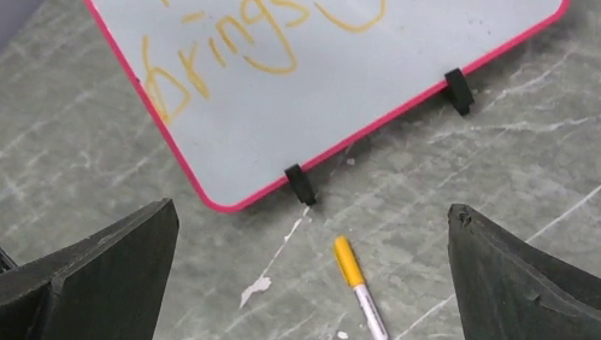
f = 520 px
How far does the camera sit from the point at (58, 160)? I need it in centimeters. approx. 57.4 cm
Let me know the depth of the point at (418, 147). I need it in centimeters. approx. 43.4 cm
Which is nearest the camera out of the point at (65, 306) and the point at (66, 173)? the point at (65, 306)
The point at (30, 318) or the point at (490, 135), which one's closer? the point at (30, 318)
Say the depth of the point at (246, 175). I need it in centimeters. approx. 43.6 cm
